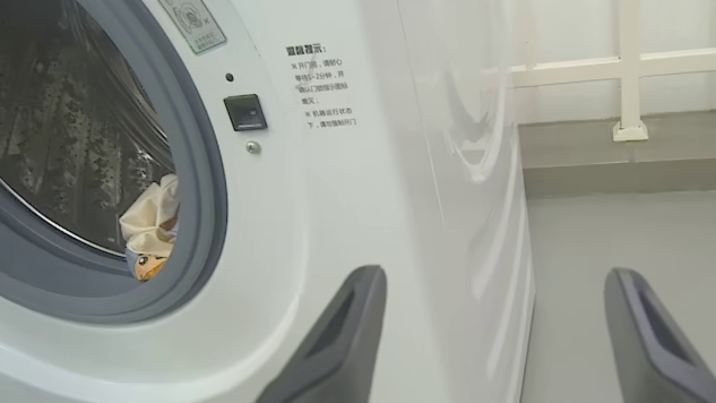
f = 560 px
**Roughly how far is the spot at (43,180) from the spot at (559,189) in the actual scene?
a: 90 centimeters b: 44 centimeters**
a

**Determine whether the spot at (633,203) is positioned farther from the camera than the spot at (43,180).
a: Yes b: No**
a

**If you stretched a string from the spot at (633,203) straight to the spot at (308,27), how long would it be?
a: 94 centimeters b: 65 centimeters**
a

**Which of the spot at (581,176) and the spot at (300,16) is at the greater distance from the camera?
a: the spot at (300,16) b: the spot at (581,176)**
b

